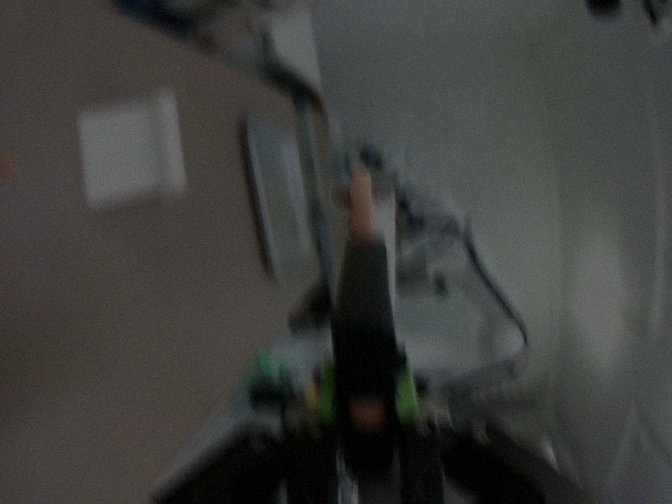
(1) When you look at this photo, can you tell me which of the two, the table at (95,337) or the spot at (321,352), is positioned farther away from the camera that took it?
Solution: spot at (321,352)
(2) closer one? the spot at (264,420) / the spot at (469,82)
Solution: spot at (264,420)
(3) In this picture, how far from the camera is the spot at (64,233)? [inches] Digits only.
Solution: 12.2
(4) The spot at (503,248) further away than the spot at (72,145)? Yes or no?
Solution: Yes
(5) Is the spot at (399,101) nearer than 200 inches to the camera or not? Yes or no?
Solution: Yes
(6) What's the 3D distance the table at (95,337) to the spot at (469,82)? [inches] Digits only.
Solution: 153.4
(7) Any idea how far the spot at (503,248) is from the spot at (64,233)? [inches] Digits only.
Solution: 152.4
